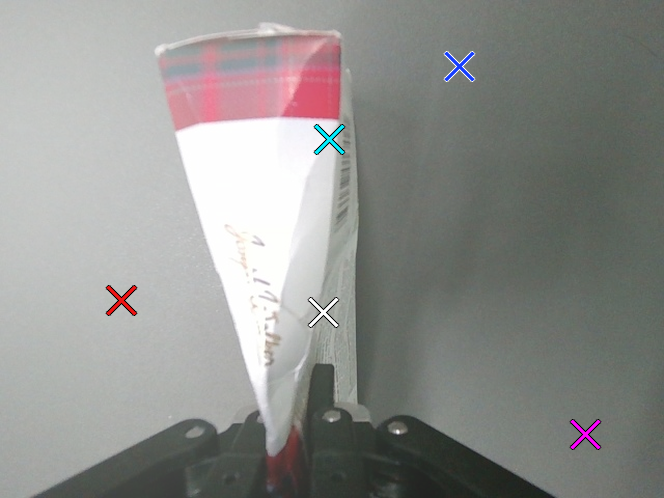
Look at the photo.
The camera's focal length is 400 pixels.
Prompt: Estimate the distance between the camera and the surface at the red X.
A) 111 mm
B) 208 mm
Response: B)

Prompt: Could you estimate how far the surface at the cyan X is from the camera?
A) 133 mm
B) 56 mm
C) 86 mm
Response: C)

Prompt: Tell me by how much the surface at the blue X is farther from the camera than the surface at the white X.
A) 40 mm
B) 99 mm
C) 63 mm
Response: C)

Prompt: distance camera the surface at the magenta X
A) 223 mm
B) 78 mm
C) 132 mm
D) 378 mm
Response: A)

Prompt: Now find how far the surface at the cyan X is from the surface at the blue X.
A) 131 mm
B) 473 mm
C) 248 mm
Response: A)

